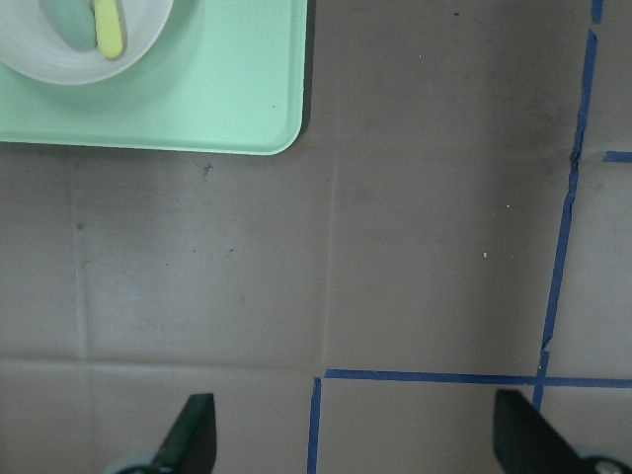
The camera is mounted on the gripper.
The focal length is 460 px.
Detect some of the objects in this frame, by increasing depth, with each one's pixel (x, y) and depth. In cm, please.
- yellow-green handled utensil: [109, 32], 40.0 cm
- grey-green oval object: [73, 20], 40.0 cm
- white bowl: [30, 44], 40.9 cm
- light green tray: [221, 75], 41.7 cm

